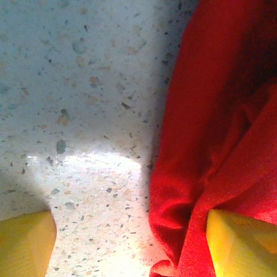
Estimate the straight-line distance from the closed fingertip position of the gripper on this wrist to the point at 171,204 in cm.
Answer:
1.9

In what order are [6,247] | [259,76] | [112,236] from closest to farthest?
[6,247] < [259,76] < [112,236]

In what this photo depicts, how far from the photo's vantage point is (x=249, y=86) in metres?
0.081

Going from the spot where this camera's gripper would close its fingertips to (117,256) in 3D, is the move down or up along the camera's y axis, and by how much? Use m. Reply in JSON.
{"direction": "down", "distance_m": 0.028}

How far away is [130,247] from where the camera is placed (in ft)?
0.387

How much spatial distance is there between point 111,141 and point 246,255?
5.5cm

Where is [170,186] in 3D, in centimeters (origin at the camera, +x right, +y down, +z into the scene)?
(1.3, 2.0, 9.3)

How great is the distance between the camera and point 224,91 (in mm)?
80

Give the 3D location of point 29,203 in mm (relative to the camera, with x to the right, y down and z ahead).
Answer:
(-42, 25, 83)

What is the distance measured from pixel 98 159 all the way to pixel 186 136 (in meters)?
0.034

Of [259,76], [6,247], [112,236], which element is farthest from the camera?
[112,236]

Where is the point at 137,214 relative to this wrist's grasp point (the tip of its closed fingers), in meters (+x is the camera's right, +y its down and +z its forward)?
(0.003, 0.002, 0.014)

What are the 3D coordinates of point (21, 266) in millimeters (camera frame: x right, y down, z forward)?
(-35, 39, 65)

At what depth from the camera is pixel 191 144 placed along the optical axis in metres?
0.086

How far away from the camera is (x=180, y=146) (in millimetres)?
86

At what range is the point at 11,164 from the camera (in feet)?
0.240

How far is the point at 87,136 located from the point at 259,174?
6.6 cm

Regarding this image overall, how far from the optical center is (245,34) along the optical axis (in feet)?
0.237

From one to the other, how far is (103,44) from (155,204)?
0.067 m

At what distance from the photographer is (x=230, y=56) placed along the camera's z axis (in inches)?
2.91

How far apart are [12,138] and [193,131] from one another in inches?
2.44

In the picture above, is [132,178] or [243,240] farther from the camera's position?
[132,178]

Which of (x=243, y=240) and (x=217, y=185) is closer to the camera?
(x=243, y=240)

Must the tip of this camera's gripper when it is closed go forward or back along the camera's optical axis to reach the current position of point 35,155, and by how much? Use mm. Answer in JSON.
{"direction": "back", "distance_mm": 18}

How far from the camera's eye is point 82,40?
0.206ft

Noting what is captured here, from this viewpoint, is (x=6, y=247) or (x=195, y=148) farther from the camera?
(x=195, y=148)

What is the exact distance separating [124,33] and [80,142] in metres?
0.038
